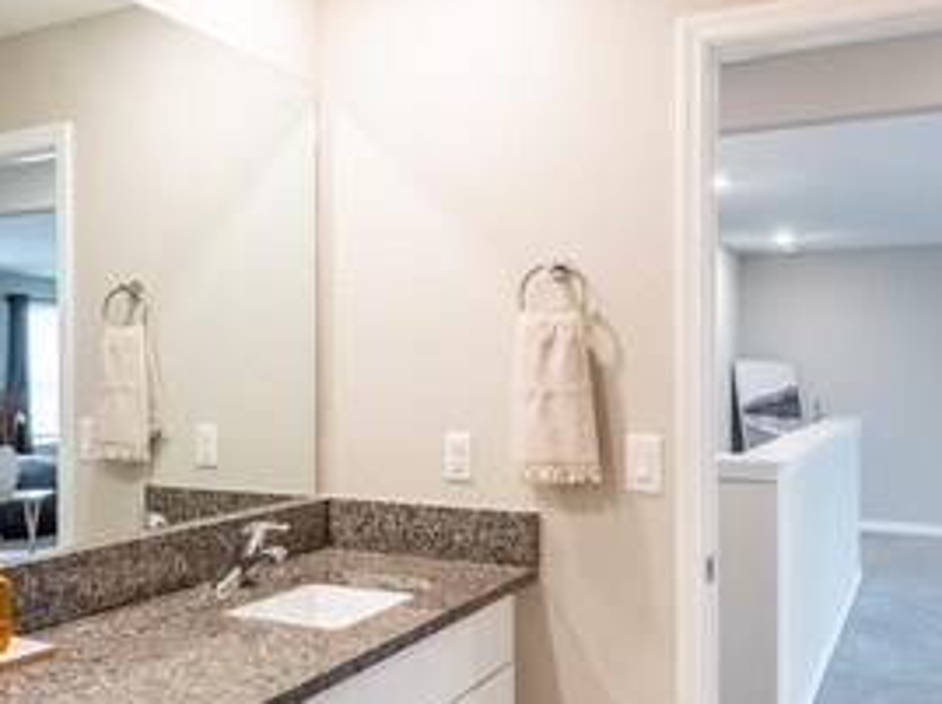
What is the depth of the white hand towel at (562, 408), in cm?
227.7
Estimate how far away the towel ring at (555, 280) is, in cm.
234.2
